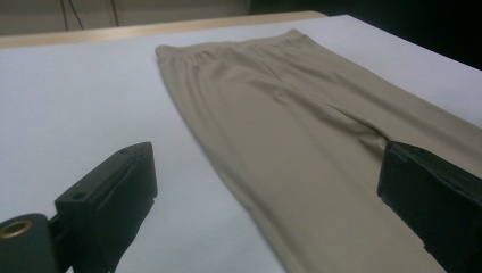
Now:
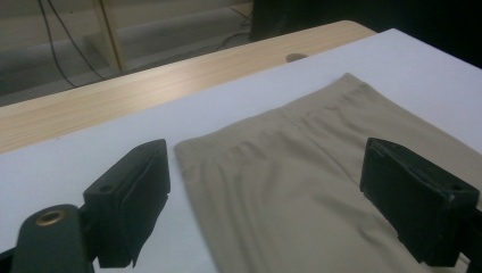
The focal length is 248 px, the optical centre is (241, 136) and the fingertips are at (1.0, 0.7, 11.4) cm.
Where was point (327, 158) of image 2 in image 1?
[262, 65]
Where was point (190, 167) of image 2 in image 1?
[164, 57]
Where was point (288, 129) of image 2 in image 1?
[238, 49]
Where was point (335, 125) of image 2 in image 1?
[275, 53]
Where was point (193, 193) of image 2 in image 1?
[164, 70]
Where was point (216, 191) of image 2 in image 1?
[179, 69]
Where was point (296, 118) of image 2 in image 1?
[245, 46]
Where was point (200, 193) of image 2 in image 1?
[169, 70]
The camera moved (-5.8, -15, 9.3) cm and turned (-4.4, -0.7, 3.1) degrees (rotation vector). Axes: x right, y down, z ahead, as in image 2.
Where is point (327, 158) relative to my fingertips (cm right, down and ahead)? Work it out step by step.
In image 1: (262, 65)
Lens distortion: small
Corrected for the turn = (262, 65) rotated by (4.4, 0.7, -3.1) degrees = (261, 43)
Parallax in y = 43 - 158 = -115 px
Pixels from centre = 43 - 136 = -93 px
Depth = (focal length * move down - pixels from centre * move ahead) / parallax = (248 * (-15) - (-93) * 9.3) / (-115) = (-3720 - (-864.9)) / (-115) = -2855.1 / (-115) = 24.8 cm
Right of the camera ≈ 8.8 cm
Down from the camera ≈ 2.2 cm
Offset = (right, down, depth) - fingertips = (8.8, 2.2, 24.8) - (1.0, 0.7, 11.4) = (7.8, 1.5, 13.4) cm
Would the fingertips close on that exact spot? no
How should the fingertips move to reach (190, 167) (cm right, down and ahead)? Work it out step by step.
In image 1: (164, 57)
Lens distortion: small
Corrected for the turn = (164, 57) rotated by (4.4, 0.7, -3.1) degrees = (160, 40)
Parallax in y = 40 - 167 = -127 px
Pixels from centre = 40 - 136 = -96 px
Depth = (focal length * move down - pixels from centre * move ahead) / parallax = (248 * (-15) - (-96) * 9.3) / (-127) = (-3720 - (-892.8)) / (-127) = -2827.2 / (-127) = 22.3 cm
Right of the camera = (x - centre x) * depth / focal length = (190 - 241) * 22.3 / 248 = -4.6 cm
Down from the camera = (y - centre y) * depth / focal length = (167 - 136) * 22.3 / 248 = 2.8 cm
Offset = (right, down, depth) - fingertips = (-4.6, 2.8, 22.3) - (1.0, 0.7, 11.4) = (-5.6, 2.1, 10.9) cm
Would the fingertips close on that exact spot? no
